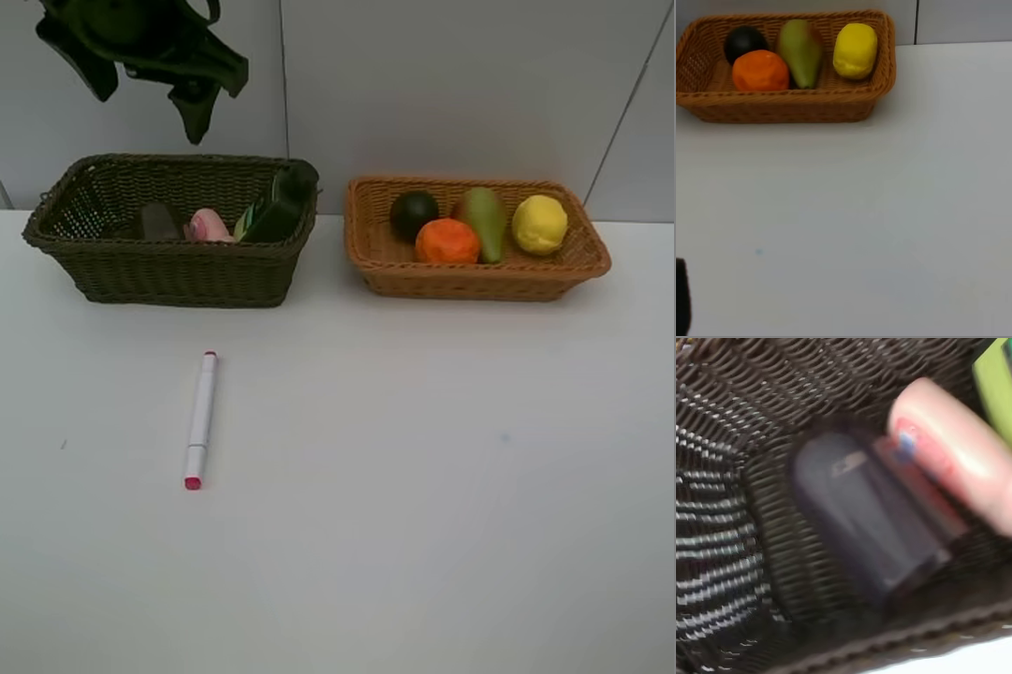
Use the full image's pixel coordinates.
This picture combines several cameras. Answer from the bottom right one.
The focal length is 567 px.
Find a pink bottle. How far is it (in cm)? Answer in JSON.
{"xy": [975, 465], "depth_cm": 29.0}
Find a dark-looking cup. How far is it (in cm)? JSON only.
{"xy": [864, 521], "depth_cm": 31.0}
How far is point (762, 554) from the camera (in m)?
0.383
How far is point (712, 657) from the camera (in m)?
0.319
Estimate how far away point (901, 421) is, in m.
0.306
